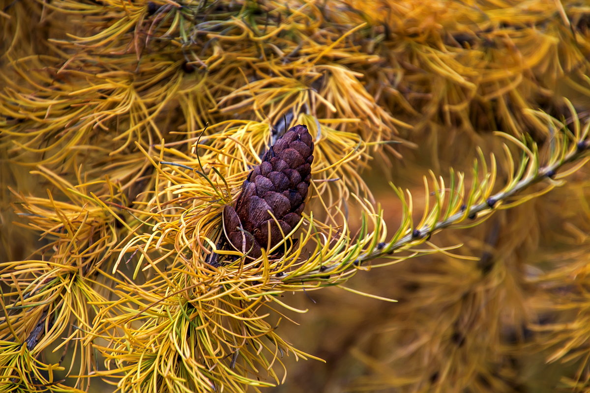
1. Which is farther from the spot the photo was taken from, the spot at column 10, row 118 or the spot at column 205, row 204? Format: JSON
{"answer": "spot at column 10, row 118"}
2. What distance separates the larch cone located at column 272, row 195 from the camera (inches)? Format: JSON
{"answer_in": 5.7}
3. Quick sanity check: the spot at column 41, row 320 more than 2.9 in out from the camera? Format: JSON
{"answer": true}
